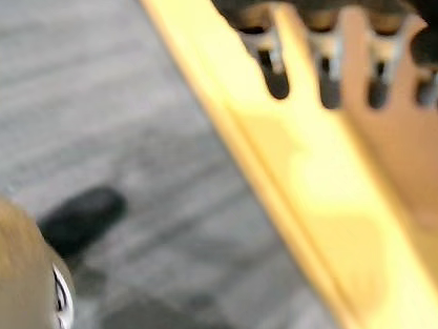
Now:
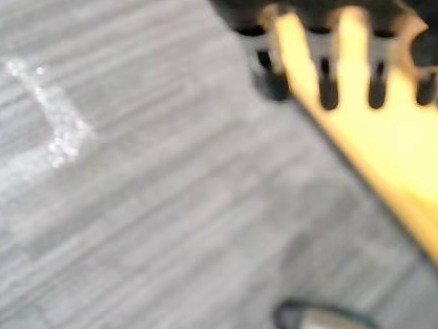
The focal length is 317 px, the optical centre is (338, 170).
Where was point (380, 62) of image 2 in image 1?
on the gripper
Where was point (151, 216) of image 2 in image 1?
out of view
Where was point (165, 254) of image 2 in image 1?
out of view
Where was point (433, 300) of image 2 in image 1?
[247, 240]
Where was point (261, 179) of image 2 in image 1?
[61, 75]
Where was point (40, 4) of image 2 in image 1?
out of view
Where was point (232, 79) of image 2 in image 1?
out of view
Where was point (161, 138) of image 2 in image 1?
out of view
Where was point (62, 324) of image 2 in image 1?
out of view
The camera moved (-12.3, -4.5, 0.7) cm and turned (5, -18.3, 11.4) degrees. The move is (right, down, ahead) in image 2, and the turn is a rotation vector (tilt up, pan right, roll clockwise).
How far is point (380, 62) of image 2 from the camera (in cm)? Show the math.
Match in image 1: it moves with the camera, so can't triangulate
Depth by eye ≈ 13.1 cm
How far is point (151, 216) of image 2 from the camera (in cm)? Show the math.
Match in image 1: out of view, so can't triangulate
Depth by eye ≈ 56.6 cm
